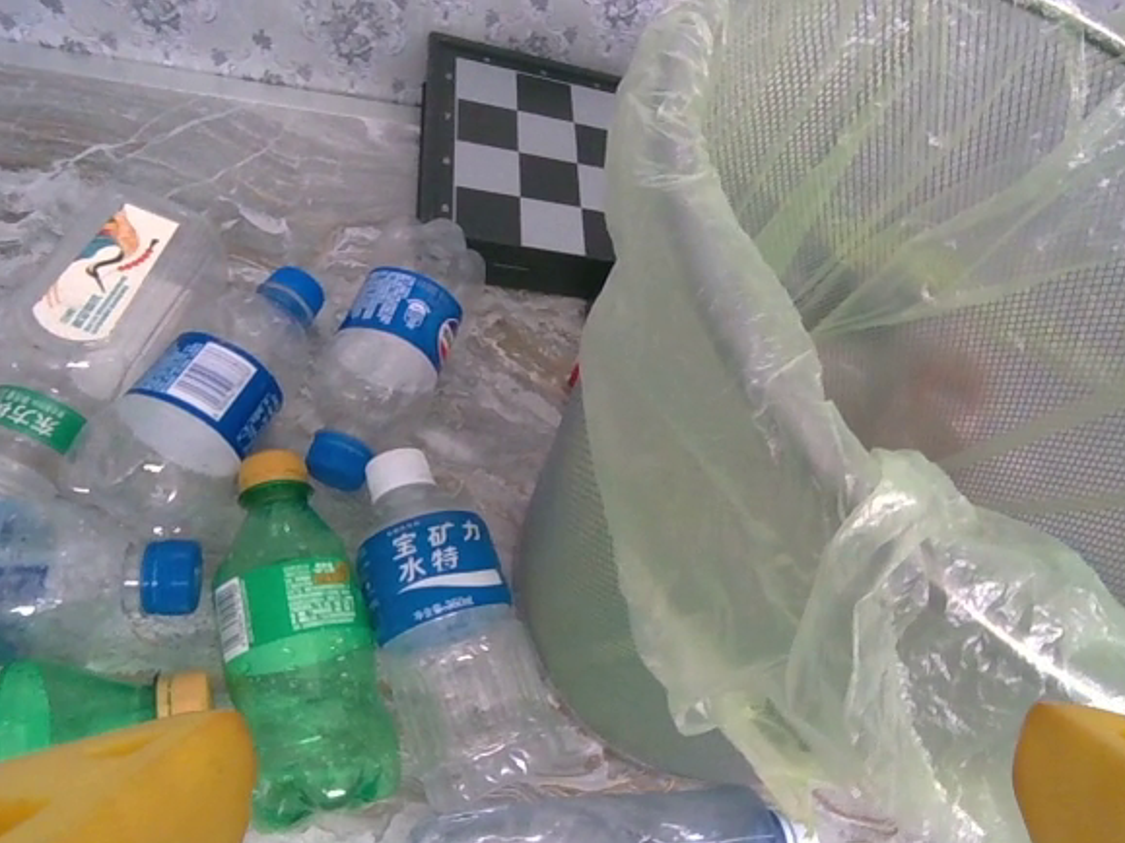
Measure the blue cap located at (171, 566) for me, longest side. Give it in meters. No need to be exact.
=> 0.03 m.
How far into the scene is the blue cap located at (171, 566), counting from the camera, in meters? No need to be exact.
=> 0.31 m.
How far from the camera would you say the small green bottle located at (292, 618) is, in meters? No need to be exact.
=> 0.30 m.
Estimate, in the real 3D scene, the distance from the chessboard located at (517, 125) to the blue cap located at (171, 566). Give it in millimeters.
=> 348 mm.
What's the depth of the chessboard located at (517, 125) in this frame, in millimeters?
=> 503 mm.
